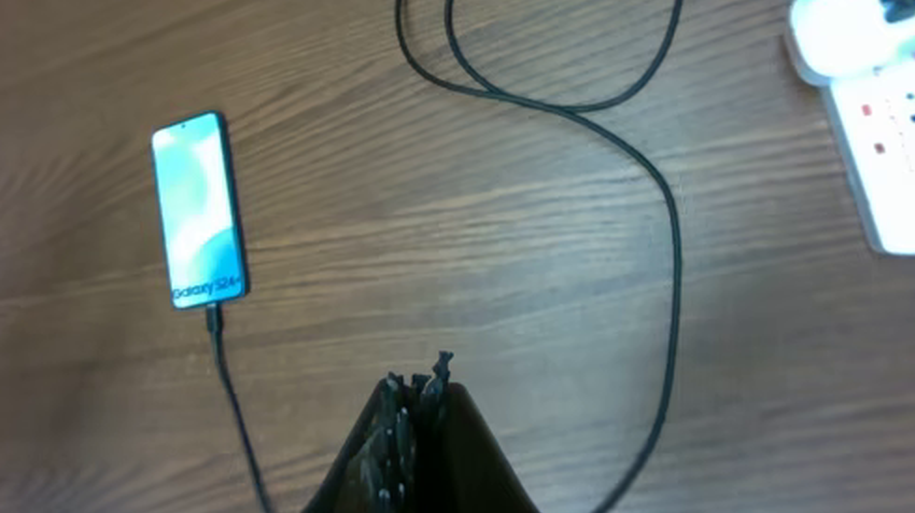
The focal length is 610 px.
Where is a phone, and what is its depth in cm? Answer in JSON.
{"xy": [191, 153], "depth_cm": 51.2}
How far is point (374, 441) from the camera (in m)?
0.071
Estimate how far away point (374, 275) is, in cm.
45.7
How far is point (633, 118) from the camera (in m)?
0.403
